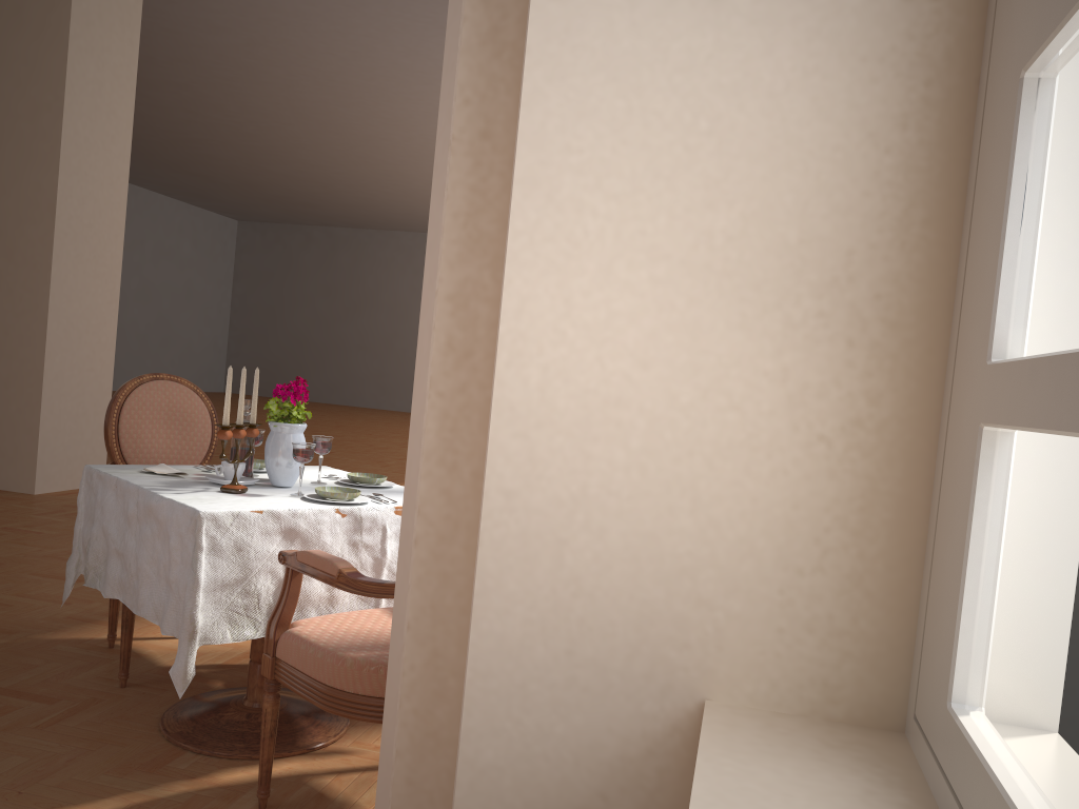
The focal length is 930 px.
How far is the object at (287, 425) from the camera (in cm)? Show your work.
Endpoints: (287, 382), (287, 487)
Actual size ≈ 28.4 cm
Size in the image = 487 - 382 = 105 px
Depth = focal length * actual size / size in the image = 930 * 28.4 / 105 = 251.5 cm
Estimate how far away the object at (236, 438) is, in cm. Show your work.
Endpoints: (242, 367), (242, 493)
Actual size ≈ 32.0 cm
Size in the image = 493 - 367 = 126 px
Depth = focal length * actual size / size in the image = 930 * 32.0 / 126 = 236.2 cm
